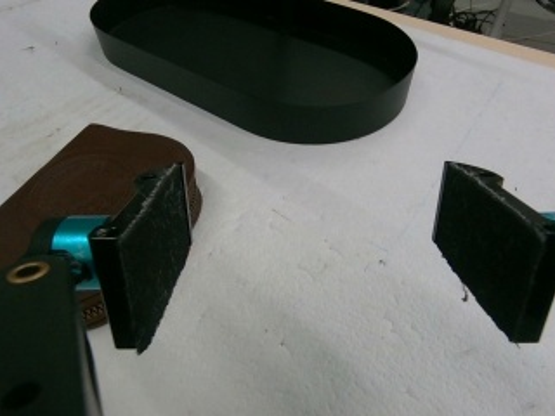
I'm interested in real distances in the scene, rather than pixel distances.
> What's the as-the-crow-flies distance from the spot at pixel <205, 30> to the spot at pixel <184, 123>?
151 millimeters
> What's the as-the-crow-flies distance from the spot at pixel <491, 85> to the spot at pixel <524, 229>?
264 millimeters
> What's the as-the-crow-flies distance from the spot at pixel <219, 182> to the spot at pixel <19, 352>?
176 millimeters
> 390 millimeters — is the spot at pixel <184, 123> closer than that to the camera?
Yes
